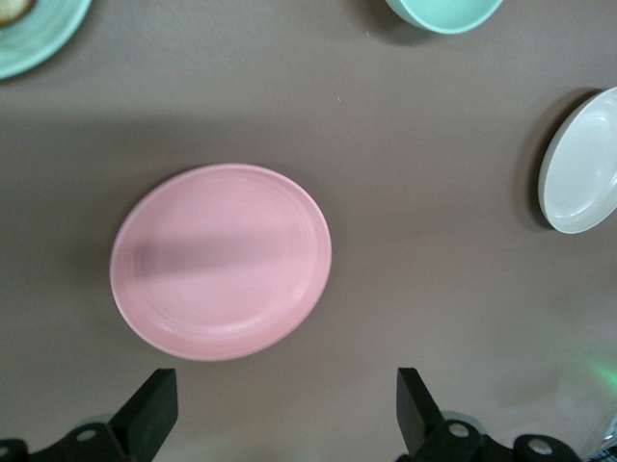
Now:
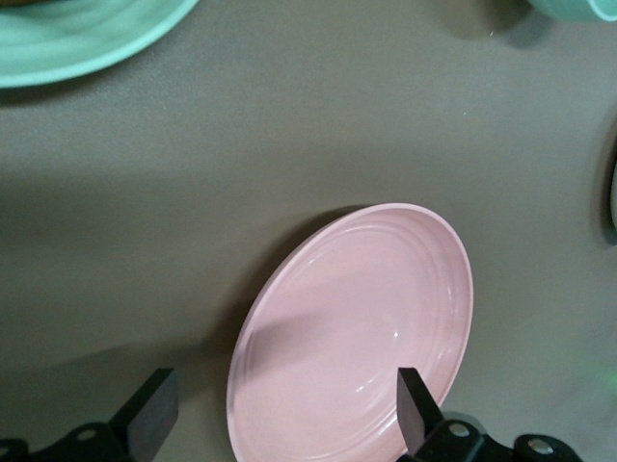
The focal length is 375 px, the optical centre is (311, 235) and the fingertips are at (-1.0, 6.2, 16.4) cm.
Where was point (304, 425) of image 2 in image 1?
[188, 306]
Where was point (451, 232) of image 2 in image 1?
[299, 189]
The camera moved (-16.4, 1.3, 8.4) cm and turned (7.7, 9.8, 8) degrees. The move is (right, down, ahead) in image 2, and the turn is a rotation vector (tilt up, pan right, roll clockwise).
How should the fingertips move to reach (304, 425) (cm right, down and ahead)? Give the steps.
Same point in image 1: (188, 306)
Lens distortion: small
Without the rotation = (188, 306) rotated by (-7.7, -9.8, -8) degrees = (122, 391)
Shift in x = 122 - 304 = -182 px
Pixels from centre = 122 - 311 = -189 px
Depth = (focal length × move right - pixels from centre × move ahead) / shift = (375 × (-16.4) - (-189) × 8.4) / (-182) = (-6150 - (-1587.6)) / (-182) = -4562.4 / (-182) = 25.1 cm
Right of the camera ≈ -0.5 cm
Down from the camera ≈ 12.9 cm
Offset = (right, down, depth) - fingertips = (-0.5, 12.9, 25.1) - (-1.0, 6.2, 16.4) = (0.5, 6.7, 8.7) cm
Between the fingers? no
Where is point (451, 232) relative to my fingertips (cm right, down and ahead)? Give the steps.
Same point in image 1: (299, 189)
Lens distortion: small
Without the rotation = (299, 189) rotated by (-7.7, -9.8, -8) degrees = (231, 246)
Shift in x = 231 - 451 = -220 px
Pixels from centre = 231 - 311 = -80 px
Depth = (focal length × move right - pixels from centre × move ahead) / shift = (375 × (-16.4) - (-80) × 8.4) / (-220) = (-6150 - (-672)) / (-220) = -5478 / (-220) = 24.9 cm
Right of the camera = (x - centre x) × depth / focal length = (451 - 311) × 24.9 / 375 = 9.3 cm
Down from the camera = (y - centre y) × depth / focal length = (232 - 235) × 24.9 / 375 = -0.2 cm
Offset = (right, down, depth) - fingertips = (9.3, -0.2, 24.9) - (-1.0, 6.2, 16.4) = (10.3, -6.4, 8.5) cm
Between the fingers? no
